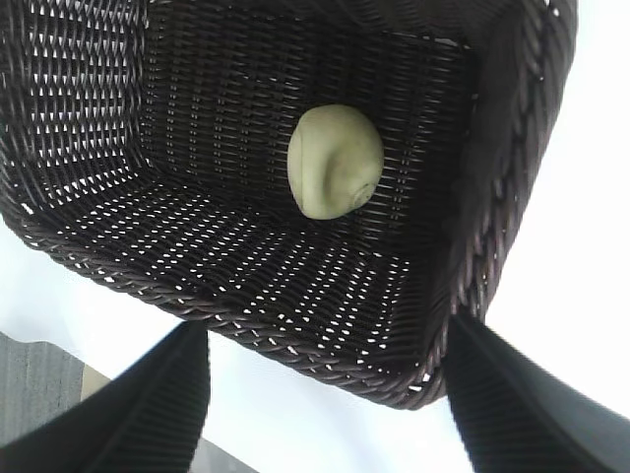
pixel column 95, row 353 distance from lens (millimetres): 433
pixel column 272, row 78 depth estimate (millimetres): 306
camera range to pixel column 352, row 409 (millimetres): 346
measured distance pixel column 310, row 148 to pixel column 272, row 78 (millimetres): 60
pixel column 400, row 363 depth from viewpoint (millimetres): 223
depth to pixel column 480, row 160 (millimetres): 206
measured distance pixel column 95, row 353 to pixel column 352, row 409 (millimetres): 230
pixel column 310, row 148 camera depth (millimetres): 277
